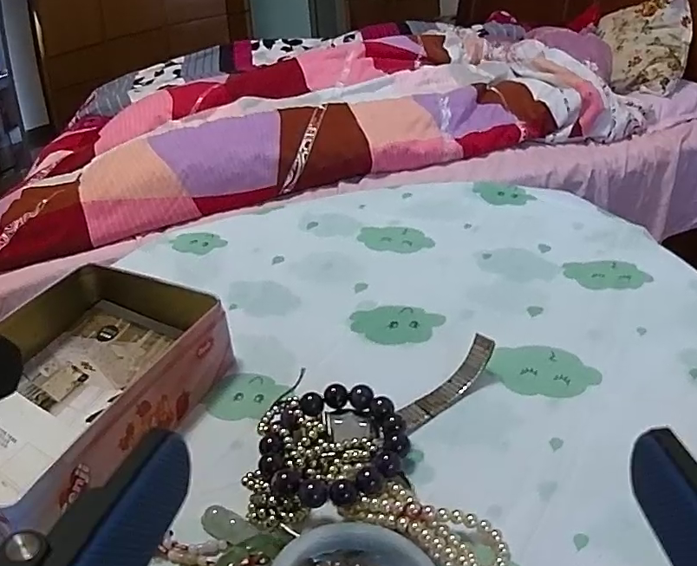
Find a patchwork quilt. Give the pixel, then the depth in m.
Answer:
[291, 133], 0.997 m

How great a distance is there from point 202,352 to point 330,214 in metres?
0.24

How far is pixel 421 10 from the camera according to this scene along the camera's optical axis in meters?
3.29

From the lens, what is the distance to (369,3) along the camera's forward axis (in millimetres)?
3112

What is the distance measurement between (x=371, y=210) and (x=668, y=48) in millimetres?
1352

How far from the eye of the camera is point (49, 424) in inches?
11.74

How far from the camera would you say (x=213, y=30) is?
299.7 cm

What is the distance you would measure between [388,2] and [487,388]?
3455 mm

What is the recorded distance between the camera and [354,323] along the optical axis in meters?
0.38

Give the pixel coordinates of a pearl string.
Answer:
(448, 530)

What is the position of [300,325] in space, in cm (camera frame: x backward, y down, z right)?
(-38.1, 3.0, -3.5)

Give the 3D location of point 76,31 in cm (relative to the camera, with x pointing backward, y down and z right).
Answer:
(-270.0, -152.2, -171.3)

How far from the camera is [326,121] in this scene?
103.6cm

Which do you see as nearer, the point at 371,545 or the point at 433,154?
the point at 371,545

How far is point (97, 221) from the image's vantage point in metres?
0.89

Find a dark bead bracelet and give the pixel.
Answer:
(336, 440)

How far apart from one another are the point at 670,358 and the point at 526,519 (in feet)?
0.49

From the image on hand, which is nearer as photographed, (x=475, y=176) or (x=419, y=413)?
(x=419, y=413)

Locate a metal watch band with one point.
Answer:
(452, 380)

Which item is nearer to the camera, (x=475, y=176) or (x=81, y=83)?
(x=475, y=176)

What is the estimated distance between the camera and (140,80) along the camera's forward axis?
1.86 metres
